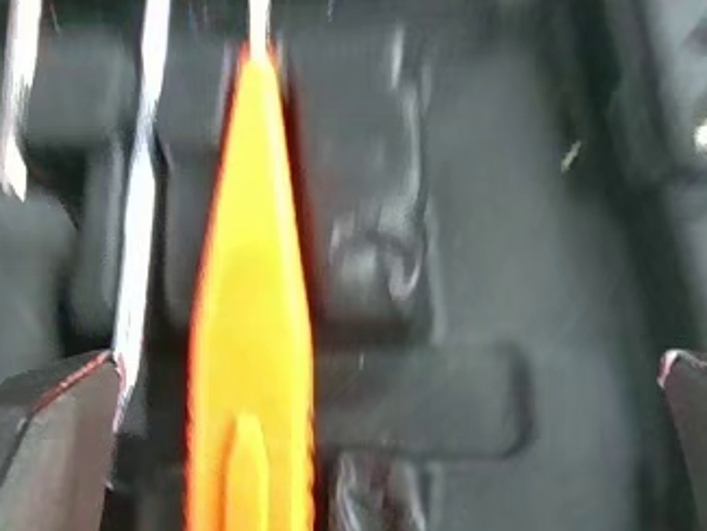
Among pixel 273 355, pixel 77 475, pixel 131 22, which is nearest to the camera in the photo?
pixel 77 475

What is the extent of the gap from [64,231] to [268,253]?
0.034 meters

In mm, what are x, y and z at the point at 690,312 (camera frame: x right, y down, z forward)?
(49, 7, 128)

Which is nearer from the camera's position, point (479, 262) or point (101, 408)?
point (101, 408)

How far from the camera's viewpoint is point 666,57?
137 millimetres

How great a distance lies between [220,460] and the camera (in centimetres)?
11.7

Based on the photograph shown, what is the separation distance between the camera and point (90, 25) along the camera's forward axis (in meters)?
0.162

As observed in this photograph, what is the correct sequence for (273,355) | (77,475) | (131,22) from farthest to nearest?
(131,22), (273,355), (77,475)

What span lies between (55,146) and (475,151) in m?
0.071

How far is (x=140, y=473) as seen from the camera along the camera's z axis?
129 millimetres

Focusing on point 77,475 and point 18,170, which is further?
point 18,170

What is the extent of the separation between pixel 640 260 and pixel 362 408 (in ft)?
0.167

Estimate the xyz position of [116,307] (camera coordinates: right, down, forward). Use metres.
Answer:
(-0.037, 0.007, 0.133)

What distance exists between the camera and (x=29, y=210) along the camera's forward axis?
137 millimetres

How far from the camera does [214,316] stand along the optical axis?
0.127m

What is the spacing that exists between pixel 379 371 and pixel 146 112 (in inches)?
2.25

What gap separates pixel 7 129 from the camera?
0.472 ft

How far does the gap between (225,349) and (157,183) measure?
0.033m

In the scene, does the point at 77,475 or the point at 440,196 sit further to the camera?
the point at 440,196

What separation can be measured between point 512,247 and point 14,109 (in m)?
0.086

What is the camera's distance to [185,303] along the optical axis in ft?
0.439

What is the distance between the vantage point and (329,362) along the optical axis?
0.135 meters

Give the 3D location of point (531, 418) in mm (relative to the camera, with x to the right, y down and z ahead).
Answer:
(27, 24, 132)
